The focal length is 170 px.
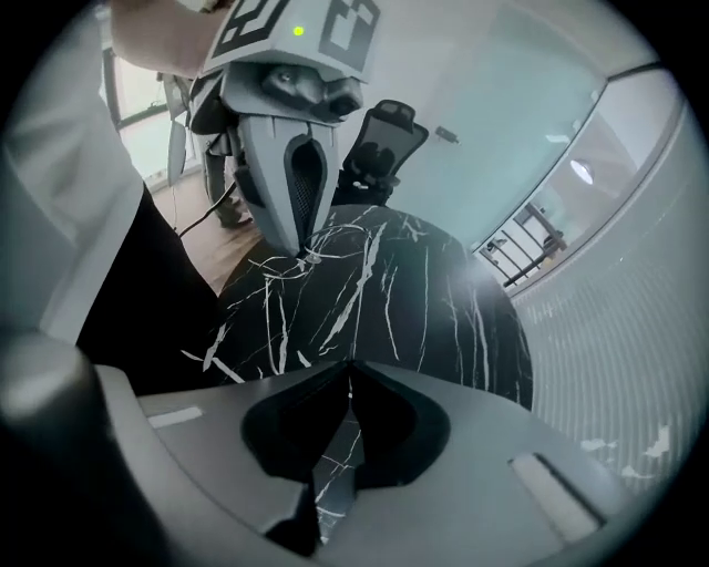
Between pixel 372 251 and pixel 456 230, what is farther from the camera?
pixel 456 230

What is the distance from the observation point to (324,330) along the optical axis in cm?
25.9

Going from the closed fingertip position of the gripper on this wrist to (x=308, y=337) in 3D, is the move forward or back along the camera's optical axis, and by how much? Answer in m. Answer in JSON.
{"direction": "forward", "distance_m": 0.140}

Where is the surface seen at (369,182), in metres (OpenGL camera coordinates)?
(0.137, 0.801, -1.247)

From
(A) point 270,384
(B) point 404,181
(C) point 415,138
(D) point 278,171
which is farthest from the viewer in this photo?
(B) point 404,181

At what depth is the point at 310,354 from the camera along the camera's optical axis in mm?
233

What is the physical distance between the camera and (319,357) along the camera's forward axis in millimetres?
235

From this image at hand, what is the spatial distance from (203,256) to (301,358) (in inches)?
51.73

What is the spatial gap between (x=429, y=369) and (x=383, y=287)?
0.588 ft

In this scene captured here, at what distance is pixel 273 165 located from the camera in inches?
3.28

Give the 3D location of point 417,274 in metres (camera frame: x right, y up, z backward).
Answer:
(0.155, 0.014, -0.385)

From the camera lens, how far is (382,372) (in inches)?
3.61

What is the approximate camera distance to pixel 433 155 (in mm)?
1135

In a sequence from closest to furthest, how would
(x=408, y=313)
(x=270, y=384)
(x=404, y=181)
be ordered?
(x=270, y=384)
(x=408, y=313)
(x=404, y=181)

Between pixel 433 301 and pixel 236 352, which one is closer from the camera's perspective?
pixel 236 352

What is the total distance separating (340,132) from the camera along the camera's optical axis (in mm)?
1399

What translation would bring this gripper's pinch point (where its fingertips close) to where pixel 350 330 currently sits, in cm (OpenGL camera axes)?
(0.3, -3.1, -16.4)

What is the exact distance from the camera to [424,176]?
129.0cm

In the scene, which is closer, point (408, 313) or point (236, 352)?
point (236, 352)

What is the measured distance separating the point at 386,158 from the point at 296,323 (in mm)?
1338

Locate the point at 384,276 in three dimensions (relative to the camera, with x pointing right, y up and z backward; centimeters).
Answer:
(7.0, 0.8, -35.5)

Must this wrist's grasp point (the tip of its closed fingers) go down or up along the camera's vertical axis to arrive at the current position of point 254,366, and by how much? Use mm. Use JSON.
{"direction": "down", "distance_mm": 70}

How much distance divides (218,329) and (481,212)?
1811 millimetres

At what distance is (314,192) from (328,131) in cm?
5.5

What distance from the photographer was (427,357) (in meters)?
0.275

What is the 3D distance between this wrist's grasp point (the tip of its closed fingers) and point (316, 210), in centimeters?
11.8

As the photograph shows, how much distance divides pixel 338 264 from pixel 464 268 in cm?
39.8
